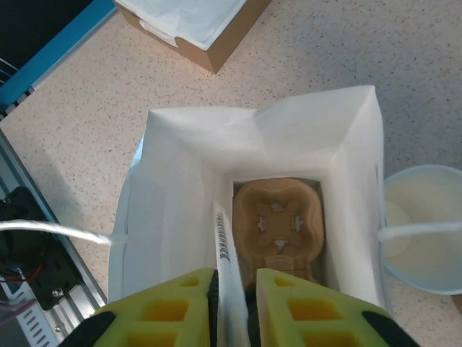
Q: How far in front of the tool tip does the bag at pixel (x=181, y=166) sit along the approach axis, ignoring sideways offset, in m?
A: Around 0.113 m to go.
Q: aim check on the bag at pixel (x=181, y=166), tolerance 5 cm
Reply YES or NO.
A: YES
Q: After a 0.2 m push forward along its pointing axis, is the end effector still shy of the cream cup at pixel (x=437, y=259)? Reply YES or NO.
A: NO
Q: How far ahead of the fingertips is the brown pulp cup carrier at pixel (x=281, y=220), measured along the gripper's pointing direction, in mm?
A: About 242 mm, forward only.
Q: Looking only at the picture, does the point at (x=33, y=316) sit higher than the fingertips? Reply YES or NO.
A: NO.
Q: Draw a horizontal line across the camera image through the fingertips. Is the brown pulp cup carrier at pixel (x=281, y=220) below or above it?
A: In the camera image, the brown pulp cup carrier at pixel (x=281, y=220) is above the fingertips.
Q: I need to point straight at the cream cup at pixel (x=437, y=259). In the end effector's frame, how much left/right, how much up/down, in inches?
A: The gripper should go 6.3 in right and 3.4 in down.
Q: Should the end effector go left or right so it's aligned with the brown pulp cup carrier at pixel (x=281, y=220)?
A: Pretty sure it's right.
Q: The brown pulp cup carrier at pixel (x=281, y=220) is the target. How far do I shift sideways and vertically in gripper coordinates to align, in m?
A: It's 0.062 m right and 0.146 m down.
